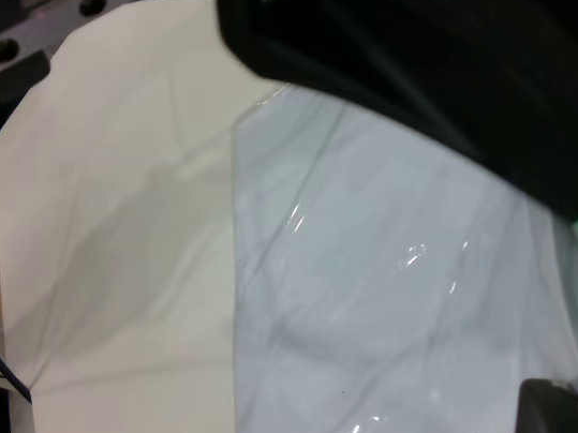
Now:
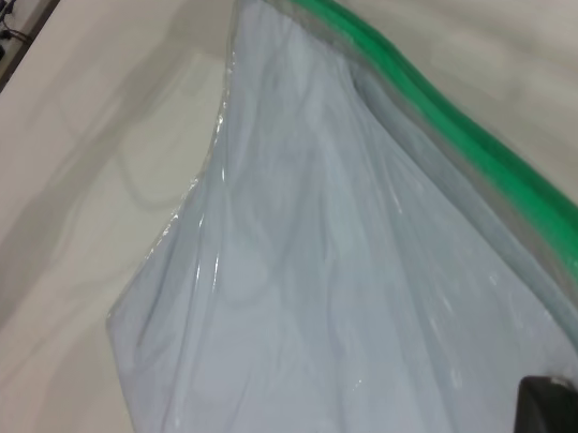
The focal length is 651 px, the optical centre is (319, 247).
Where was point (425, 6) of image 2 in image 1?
out of view
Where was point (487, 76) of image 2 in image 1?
out of view
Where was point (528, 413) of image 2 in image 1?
on the gripper
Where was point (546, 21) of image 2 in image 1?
out of view
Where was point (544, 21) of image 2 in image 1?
out of view
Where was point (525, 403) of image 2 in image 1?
on the gripper
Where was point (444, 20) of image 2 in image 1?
out of view
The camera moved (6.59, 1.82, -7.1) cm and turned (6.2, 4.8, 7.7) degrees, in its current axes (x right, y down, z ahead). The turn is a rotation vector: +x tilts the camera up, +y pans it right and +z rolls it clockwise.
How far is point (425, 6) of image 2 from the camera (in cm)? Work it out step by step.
Same point in image 1: out of view, so can't triangulate
Depth ~ 30.2 cm
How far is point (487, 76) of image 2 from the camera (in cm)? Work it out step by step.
Same point in image 1: out of view, so can't triangulate
Depth ~ 26.1 cm
